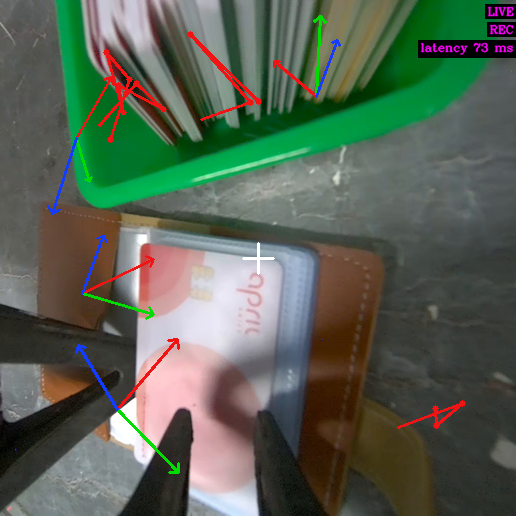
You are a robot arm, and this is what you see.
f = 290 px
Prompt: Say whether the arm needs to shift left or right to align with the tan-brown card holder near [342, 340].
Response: right

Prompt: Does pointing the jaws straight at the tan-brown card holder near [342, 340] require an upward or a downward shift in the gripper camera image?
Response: up

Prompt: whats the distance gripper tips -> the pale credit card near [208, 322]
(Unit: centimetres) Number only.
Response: 3.1

